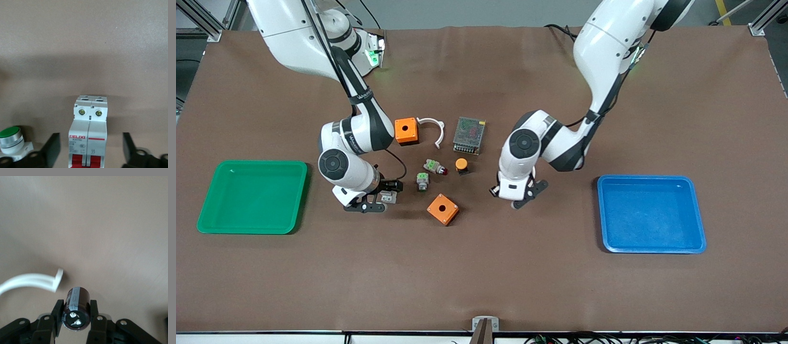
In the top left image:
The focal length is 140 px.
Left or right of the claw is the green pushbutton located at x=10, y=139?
Left.
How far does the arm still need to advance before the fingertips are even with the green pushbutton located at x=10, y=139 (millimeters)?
Roughly 15 millimetres.
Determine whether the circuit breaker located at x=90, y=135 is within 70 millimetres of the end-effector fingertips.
Yep.
